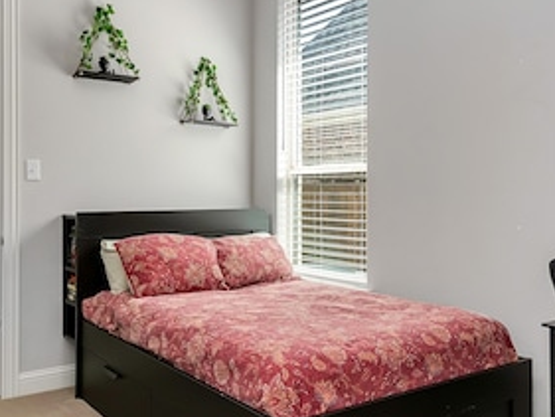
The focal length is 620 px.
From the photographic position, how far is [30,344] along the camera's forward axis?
363 cm

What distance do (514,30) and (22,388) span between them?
3249 mm

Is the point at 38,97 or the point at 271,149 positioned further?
the point at 271,149

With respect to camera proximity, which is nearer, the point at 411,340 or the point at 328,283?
the point at 411,340

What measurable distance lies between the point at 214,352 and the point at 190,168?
205cm

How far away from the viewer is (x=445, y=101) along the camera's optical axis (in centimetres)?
319

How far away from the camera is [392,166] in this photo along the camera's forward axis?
3.49m

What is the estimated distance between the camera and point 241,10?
4458mm

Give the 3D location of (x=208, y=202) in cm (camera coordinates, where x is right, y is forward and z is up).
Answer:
(-49, 433, 5)

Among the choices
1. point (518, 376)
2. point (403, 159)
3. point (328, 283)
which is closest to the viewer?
point (518, 376)

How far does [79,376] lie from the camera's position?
3.56 m

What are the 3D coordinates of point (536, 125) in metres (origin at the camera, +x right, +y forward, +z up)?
(1.15, 2.82, 0.38)

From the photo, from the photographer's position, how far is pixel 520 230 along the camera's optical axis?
288cm

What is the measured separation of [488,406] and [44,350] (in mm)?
2488

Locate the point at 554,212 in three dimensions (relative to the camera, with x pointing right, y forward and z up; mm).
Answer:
(1190, 2754, -11)

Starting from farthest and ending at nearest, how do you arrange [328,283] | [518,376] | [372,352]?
[328,283], [518,376], [372,352]

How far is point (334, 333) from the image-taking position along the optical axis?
243 centimetres

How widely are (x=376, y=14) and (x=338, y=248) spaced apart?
4.73 feet

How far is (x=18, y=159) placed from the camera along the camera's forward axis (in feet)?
11.5

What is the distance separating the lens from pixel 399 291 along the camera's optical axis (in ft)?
11.3

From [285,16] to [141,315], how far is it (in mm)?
2379

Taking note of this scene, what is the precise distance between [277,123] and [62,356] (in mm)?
2051

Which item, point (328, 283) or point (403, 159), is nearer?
point (403, 159)
